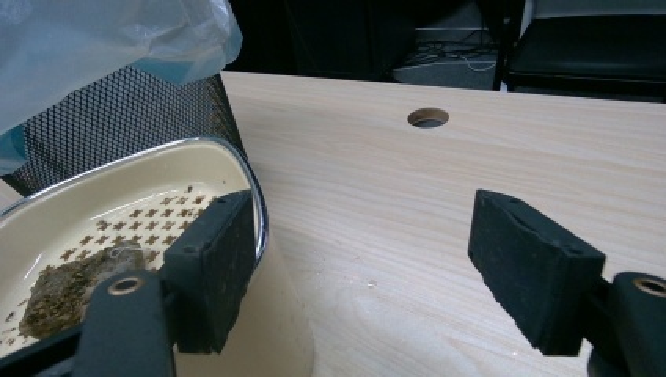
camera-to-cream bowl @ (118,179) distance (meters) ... 0.204
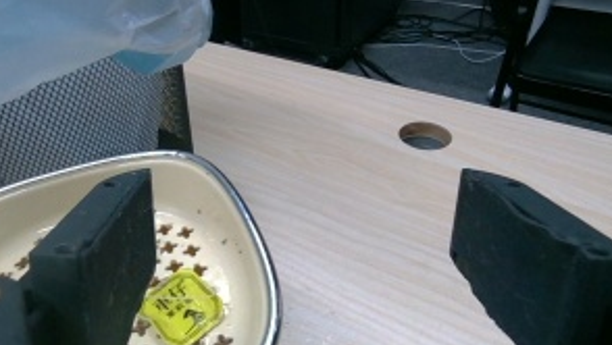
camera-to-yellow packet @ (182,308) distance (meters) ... 0.177
